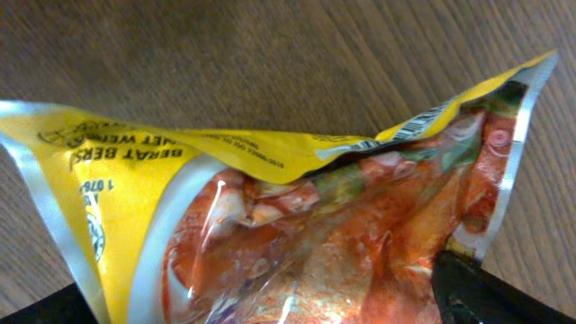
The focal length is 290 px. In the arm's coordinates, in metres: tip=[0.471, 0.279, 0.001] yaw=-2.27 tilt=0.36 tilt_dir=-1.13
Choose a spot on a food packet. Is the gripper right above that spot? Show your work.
Food packet: at (219, 225)
Where the gripper would land: (284, 268)
Gap right in the image ≈ -0.019 m
Gap up in the image ≈ 0.024 m
Image right, in the arm's axes = (cos(yaw), sin(yaw)) = (cos(-2.27), sin(-2.27)) = (-0.644, -0.765)
Image up, in the arm's axes = (-sin(yaw), cos(yaw)) = (0.765, -0.644)
Move = gap right · image right + gap up · image up = -0.019 · (-0.644, -0.765) + 0.024 · (0.765, -0.644) = (0.031, -0.001) m
Goal = tip + move = (0.471, 0.279) + (0.031, -0.001) = (0.502, 0.278) m
Distance to move = √(0.031² + (-0.001)²) = 0.031 m
Lined up (within 0.02 m)? 0.031 ≥ 0.02, so no
